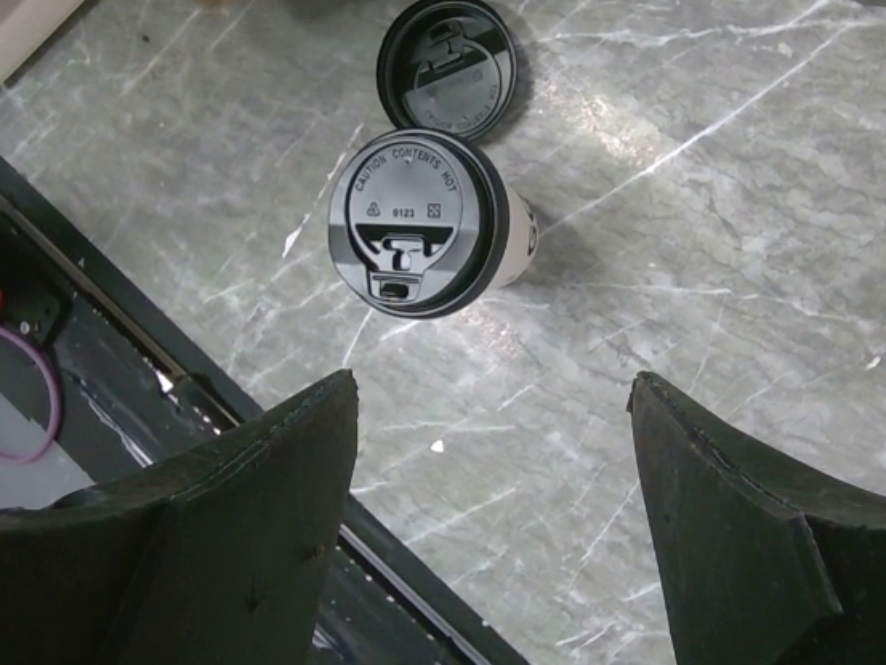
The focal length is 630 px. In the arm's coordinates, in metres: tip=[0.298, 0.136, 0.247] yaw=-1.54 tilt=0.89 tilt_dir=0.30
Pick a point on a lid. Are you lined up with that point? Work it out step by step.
Lid: at (446, 64)
Going straight down, the gripper lands at: (639, 326)
Error right in the picture ≈ -0.119 m
Error up in the picture ≈ 0.163 m
Picture right, in the arm's axes = (cos(yaw), sin(yaw)) = (cos(-1.54), sin(-1.54)) = (0.031, -1.000)
Picture up, in the arm's axes = (-sin(yaw), cos(yaw)) = (1.000, 0.031)
Move = error right * picture right + error up * picture up = -0.119 * (0.031, -1.000) + 0.163 * (1.000, 0.031) = (0.159, 0.124) m
New position = tip + move = (0.298, 0.136) + (0.159, 0.124) = (0.457, 0.260) m
Length of the move = sqrt(0.159^2 + 0.124^2) = 0.202 m
Lined up (within 0.02 m)? 0.202 >= 0.02, so no
